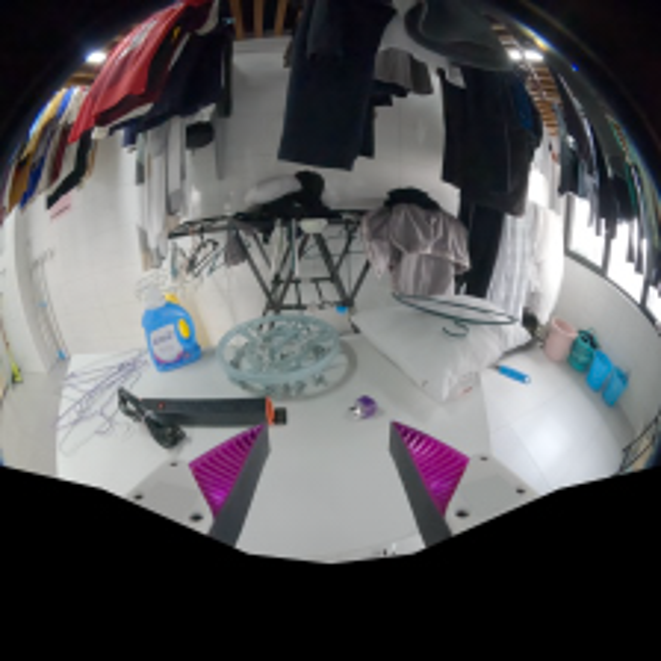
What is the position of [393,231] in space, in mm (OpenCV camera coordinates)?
(294, -457, 1121)

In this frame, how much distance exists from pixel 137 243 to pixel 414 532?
2.045m

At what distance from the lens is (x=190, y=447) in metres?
0.420

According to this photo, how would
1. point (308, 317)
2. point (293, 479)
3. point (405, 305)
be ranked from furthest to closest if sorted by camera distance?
point (308, 317), point (405, 305), point (293, 479)

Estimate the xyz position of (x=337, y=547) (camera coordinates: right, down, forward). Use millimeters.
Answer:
(10, 320, 274)

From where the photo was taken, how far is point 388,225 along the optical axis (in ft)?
3.688

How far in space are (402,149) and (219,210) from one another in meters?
1.317

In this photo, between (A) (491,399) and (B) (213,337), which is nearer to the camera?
(A) (491,399)

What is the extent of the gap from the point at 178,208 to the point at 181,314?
1.891 feet

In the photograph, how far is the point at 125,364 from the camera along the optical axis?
0.616m

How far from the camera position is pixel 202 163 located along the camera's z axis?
3.951ft

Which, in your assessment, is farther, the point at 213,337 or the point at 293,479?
the point at 213,337

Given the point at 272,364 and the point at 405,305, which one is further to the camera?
the point at 405,305

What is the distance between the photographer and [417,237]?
111.3cm

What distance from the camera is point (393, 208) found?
45.68 inches

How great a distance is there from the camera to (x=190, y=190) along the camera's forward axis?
128.0cm

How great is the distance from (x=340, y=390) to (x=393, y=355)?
15.3 cm

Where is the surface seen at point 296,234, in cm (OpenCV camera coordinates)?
(-15.5, -42.9, 110.8)

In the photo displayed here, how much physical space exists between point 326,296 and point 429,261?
30.24 inches

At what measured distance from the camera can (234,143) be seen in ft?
3.909

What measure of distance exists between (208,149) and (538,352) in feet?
11.423

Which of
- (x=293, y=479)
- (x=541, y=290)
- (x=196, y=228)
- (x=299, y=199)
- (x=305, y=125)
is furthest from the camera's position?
(x=541, y=290)

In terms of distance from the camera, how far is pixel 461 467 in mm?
92
